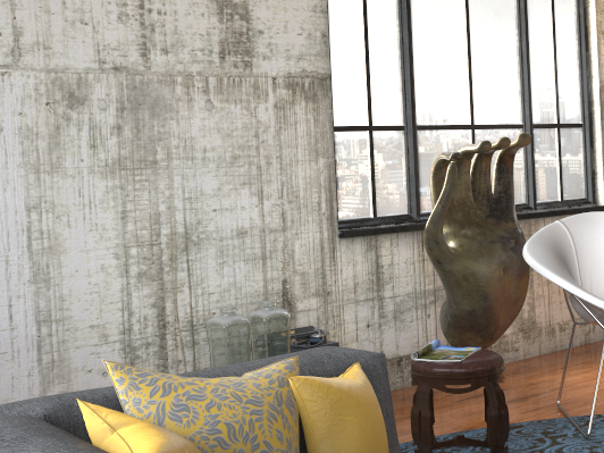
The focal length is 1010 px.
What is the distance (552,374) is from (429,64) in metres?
2.09

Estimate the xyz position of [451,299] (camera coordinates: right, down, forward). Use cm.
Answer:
(83, 41, 560)

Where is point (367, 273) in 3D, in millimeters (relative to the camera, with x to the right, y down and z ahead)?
(384, 271, 5899)

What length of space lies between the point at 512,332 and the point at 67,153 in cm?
329

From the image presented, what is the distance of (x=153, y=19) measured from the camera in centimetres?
504

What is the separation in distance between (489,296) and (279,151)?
55.8 inches

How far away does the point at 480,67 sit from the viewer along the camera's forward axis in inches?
260

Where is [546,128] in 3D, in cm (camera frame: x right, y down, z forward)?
(173, -69, 702)

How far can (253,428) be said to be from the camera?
2.23 metres

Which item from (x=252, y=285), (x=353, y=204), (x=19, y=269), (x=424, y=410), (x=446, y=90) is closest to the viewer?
(x=424, y=410)

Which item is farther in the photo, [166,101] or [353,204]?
[353,204]

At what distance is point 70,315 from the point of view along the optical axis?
4.81m

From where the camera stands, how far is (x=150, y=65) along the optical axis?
16.5 ft

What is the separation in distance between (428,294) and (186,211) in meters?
1.78

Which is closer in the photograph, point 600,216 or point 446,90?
point 600,216

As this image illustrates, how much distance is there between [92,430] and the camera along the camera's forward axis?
2.07 meters

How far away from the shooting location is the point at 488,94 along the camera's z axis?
262 inches

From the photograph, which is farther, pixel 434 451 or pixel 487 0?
pixel 487 0

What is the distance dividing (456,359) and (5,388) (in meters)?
2.02

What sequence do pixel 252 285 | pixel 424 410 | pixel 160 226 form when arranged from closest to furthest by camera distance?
pixel 424 410 → pixel 160 226 → pixel 252 285

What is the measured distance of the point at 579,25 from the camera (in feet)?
23.7

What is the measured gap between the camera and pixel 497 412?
15.3 feet

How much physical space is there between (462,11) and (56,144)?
299 cm
